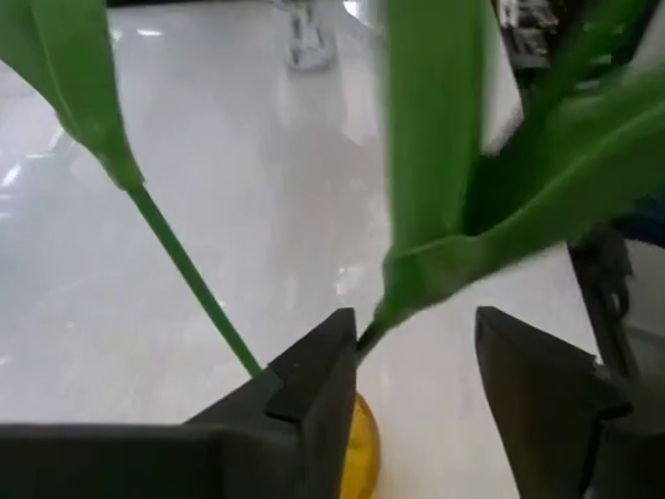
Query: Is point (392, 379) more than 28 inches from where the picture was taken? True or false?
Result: False.
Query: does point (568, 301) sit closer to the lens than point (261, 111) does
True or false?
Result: True.
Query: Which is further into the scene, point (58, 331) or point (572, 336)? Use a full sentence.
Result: Out of point (58, 331) and point (572, 336), the one further from the camera is point (58, 331).
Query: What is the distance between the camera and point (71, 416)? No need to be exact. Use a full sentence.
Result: The distance from the camera to point (71, 416) is 12 inches.
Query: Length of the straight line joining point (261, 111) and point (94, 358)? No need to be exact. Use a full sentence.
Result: Going straight from point (261, 111) to point (94, 358) covers 11 inches.
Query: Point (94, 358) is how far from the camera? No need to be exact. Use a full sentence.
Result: From the lens, point (94, 358) is about 13 inches away.
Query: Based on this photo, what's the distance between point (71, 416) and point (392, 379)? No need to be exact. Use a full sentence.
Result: The actual distance between point (71, 416) and point (392, 379) is close to 8 inches.
